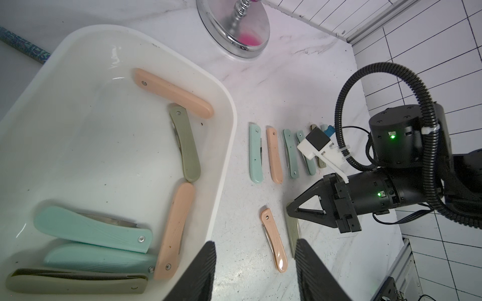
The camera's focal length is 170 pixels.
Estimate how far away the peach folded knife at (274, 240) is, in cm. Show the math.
Real span: about 10.3 cm
Endpoints: (264, 209), (284, 271)
Span in the image = sqrt((284 - 264)^2 + (271 - 209)^2) = 65 px
Depth = focal length * real span / span in the image = 170 * 10.3 / 65 = 26.9 cm
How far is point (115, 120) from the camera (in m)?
0.194
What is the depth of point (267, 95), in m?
0.350
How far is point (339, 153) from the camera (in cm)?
27.2
